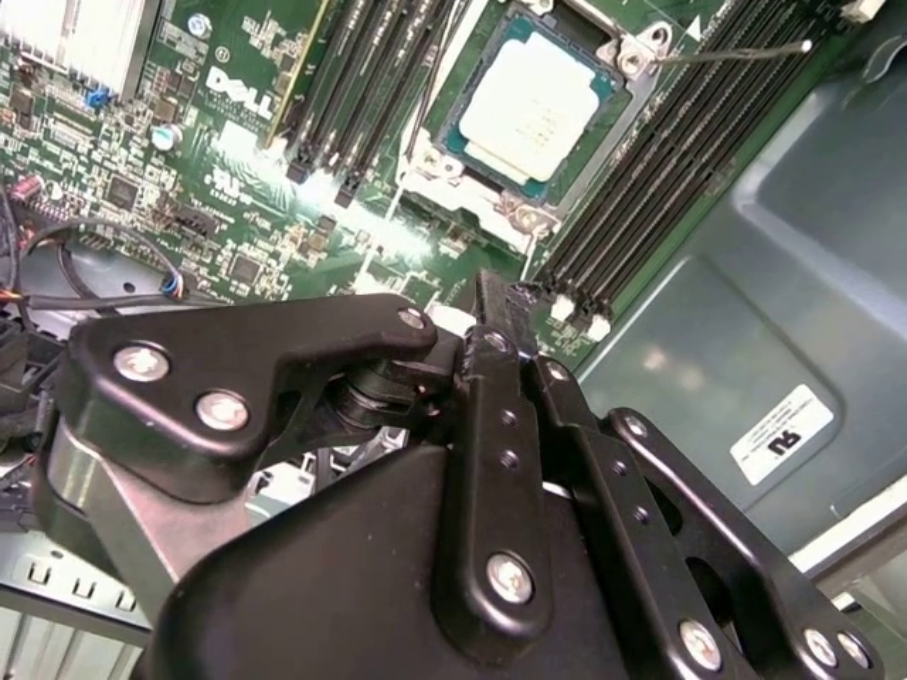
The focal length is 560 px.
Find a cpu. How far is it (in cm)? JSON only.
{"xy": [530, 106], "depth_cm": 21.2}
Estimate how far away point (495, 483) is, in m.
0.08
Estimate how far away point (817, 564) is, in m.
0.13
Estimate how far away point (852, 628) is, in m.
0.09
